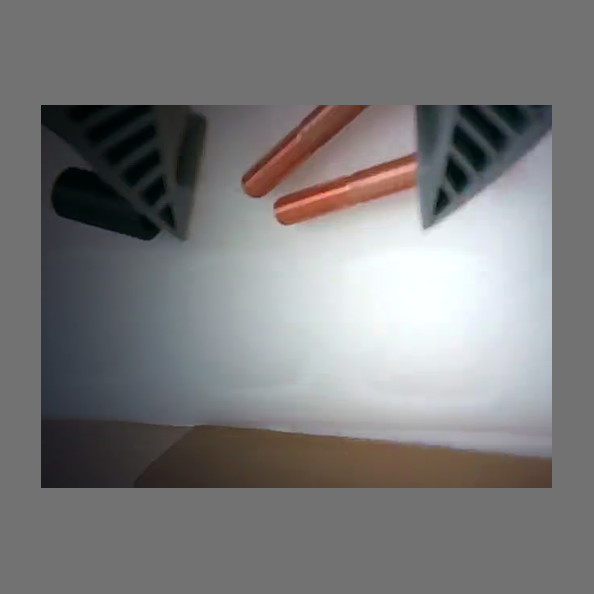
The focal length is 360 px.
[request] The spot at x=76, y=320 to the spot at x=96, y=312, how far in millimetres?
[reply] roughly 10 millimeters
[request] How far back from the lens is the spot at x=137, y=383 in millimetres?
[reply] roughly 184 millimeters
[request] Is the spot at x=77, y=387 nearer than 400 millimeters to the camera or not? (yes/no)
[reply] yes
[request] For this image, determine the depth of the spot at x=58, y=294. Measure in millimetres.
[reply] roughly 178 millimeters
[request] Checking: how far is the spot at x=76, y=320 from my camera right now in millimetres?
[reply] roughly 179 millimeters
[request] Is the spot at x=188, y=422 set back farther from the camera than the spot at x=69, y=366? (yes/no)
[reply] yes
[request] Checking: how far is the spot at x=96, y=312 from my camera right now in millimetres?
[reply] roughly 180 millimeters
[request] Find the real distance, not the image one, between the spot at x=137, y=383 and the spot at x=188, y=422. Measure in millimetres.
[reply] roughly 94 millimeters
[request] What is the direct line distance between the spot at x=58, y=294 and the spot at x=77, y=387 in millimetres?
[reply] roughly 47 millimeters
